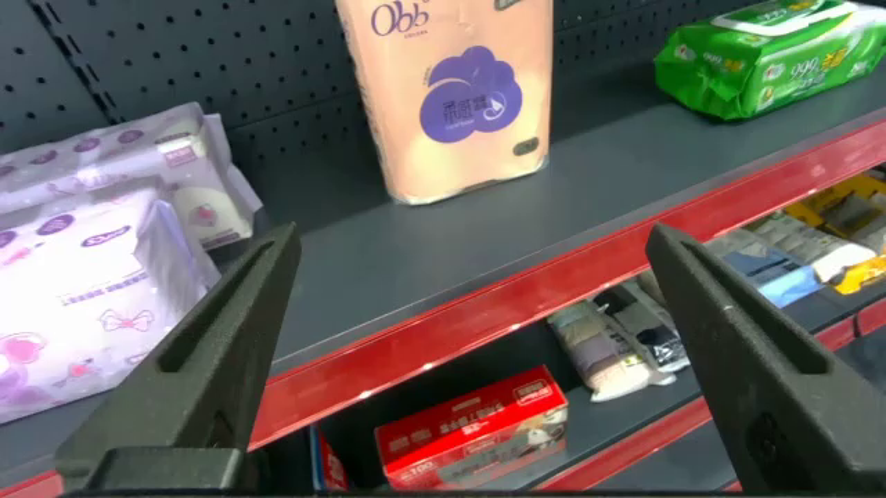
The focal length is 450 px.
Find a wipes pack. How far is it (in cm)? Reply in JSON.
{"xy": [453, 56], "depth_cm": 33.9}
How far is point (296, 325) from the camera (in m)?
0.323
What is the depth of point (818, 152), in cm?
39.4
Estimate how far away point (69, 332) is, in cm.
27.0
